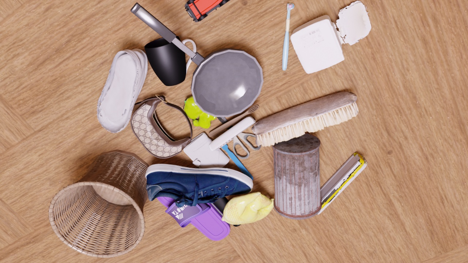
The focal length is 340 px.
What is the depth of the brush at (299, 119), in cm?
84.6
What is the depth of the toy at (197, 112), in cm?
86.5
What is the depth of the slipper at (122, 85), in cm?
82.1
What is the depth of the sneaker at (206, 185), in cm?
88.6
